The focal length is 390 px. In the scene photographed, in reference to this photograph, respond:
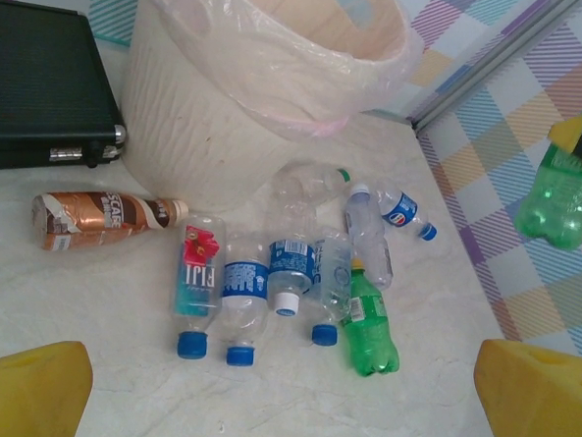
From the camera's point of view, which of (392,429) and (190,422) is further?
(392,429)

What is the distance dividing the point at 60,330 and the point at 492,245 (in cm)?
83.1

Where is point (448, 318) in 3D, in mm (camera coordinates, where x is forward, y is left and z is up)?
(688, -277, -177)

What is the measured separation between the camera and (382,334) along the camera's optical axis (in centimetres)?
51.2

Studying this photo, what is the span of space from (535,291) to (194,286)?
70.5 cm

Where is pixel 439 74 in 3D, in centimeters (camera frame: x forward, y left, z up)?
(87.5, -33.5, 32.6)

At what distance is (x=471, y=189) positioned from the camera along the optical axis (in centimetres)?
90.6

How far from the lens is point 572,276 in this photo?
28.90 inches

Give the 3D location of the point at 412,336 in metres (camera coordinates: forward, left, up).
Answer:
(0.622, -0.195, -0.188)

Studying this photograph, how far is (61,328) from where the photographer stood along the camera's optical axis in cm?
37.2

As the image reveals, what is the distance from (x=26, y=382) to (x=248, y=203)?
504 millimetres

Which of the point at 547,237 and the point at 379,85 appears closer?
the point at 379,85

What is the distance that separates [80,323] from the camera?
38.4 centimetres

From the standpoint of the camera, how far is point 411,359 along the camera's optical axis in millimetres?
597

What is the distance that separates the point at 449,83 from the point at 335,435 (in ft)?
2.621

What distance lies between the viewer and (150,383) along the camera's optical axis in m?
0.392

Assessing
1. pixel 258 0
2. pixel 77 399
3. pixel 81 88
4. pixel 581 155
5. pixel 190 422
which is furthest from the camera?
pixel 258 0

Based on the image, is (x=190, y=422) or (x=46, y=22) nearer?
(x=190, y=422)

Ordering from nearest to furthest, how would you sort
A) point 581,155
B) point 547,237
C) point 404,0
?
point 581,155, point 547,237, point 404,0

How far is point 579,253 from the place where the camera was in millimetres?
727

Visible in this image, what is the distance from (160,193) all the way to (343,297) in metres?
0.274

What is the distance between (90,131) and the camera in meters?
0.418

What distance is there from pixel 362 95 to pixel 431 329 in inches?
18.20
